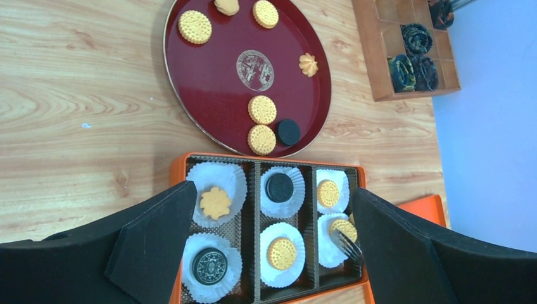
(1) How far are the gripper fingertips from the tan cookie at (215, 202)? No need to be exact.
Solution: 240mm.
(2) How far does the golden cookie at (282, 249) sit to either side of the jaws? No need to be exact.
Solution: Right by 14mm.
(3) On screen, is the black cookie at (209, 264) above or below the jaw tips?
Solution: Below.
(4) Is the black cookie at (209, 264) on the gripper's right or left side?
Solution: Left.
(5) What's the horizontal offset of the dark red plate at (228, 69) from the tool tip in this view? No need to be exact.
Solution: Left by 75mm.
